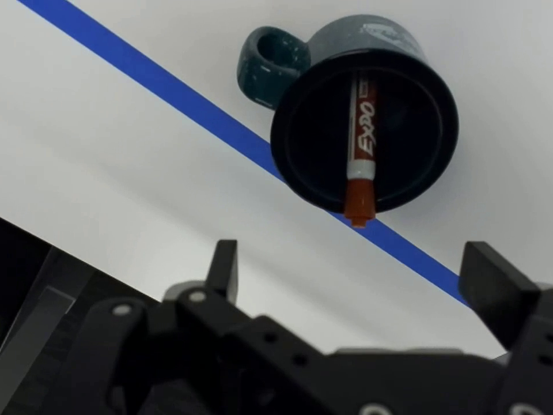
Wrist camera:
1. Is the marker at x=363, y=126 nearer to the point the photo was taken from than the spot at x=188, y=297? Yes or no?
no
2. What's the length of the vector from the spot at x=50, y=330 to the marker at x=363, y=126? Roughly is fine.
about 846 millimetres
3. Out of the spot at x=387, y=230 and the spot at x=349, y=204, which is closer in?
the spot at x=349, y=204
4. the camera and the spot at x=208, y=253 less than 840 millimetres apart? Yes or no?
yes
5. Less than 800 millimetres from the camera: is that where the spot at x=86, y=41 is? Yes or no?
yes
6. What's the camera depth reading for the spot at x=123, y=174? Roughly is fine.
about 386 millimetres
